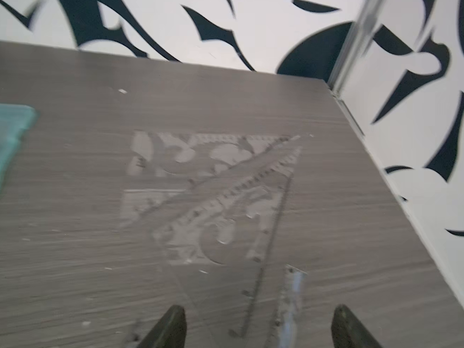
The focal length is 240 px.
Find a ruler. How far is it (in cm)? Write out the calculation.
Position in the image: (281, 341)
Opposite edges: (269, 326), (296, 332)
Span in the image = √((296 − 269)² + (332 − 326)²) = 28 px
Physical span ≈ 2.5 cm
Distance from the camera = focal length × physical span / span in the image = 240 × 2.5 / 28 = 21.4 cm
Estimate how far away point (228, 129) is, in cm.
36.2
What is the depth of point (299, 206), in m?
0.297
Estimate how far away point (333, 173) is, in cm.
35.4
